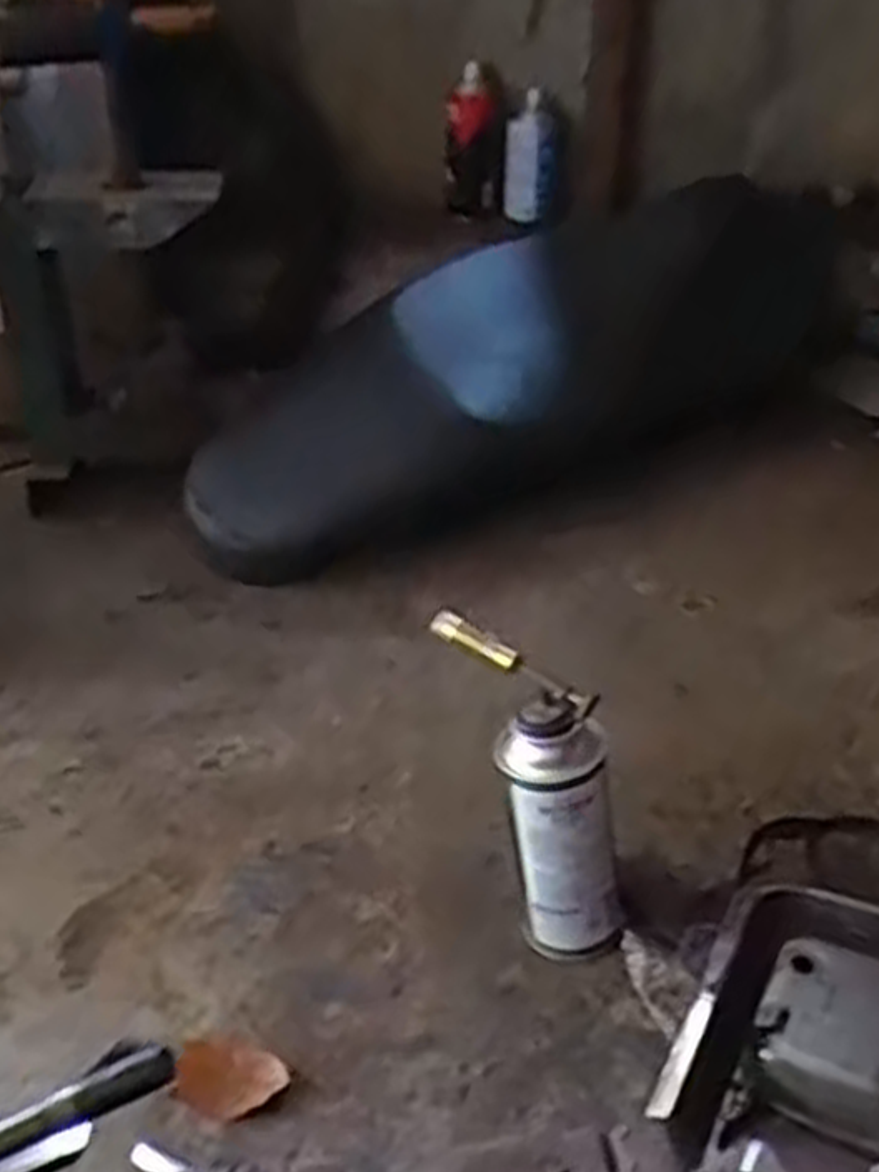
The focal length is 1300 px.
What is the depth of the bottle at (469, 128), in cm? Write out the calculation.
Endpoints: (472, 59), (472, 216)
Real size ≈ 19.9 cm
Size in the image = 216 - 59 = 157 px
Distance from the camera = focal length * real size / size in the image = 1300 * 19.9 / 157 = 164.8 cm
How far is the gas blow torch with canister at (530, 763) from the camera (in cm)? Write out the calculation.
Endpoints: (456, 610), (565, 960)
Real size ≈ 23.7 cm
Size in the image = sqrt((565 - 456)^2 + (960 - 610)^2) = 367 px
Distance from the camera = focal length * real size / size in the image = 1300 * 23.7 / 367 = 84.0 cm
